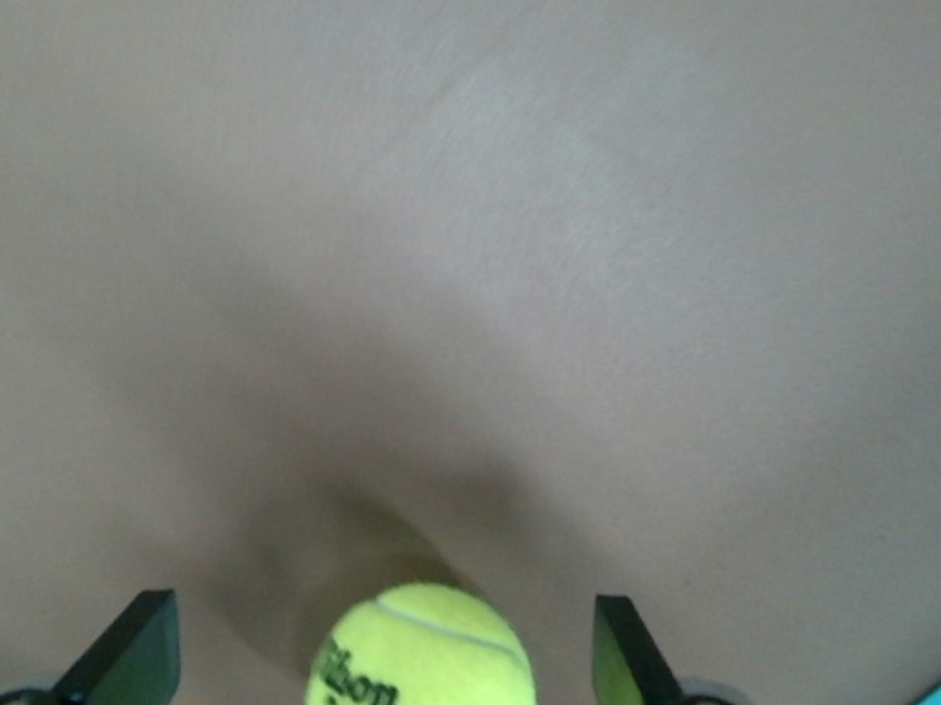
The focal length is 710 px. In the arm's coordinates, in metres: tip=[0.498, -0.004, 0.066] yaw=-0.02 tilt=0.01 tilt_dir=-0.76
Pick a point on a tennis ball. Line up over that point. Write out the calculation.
Tennis ball: pixel (421, 683)
Going straight down, the gripper lands at: (402, 511)
Offset right in the image ≈ 0.006 m
Offset up in the image ≈ -0.020 m
Image right, in the arm's axes = (cos(yaw), sin(yaw)) = (cos(-0.02), sin(-0.02)) = (1.000, -0.020)
Image up, in the arm's axes = (-sin(yaw), cos(yaw)) = (0.020, 1.000)
Move = offset right · image right + offset up · image up = 0.006 · (1.000, -0.020) + (-0.020) · (0.020, 1.000) = (0.006, -0.020) m
Target = tip + move = (0.498, -0.004) + (0.006, -0.020) = (0.504, -0.024) m
Length of the move = √(0.006² + (-0.020)²) = 0.021 m
Lined up before the move (within 0.02 m)? 0.021 ≥ 0.02, so no
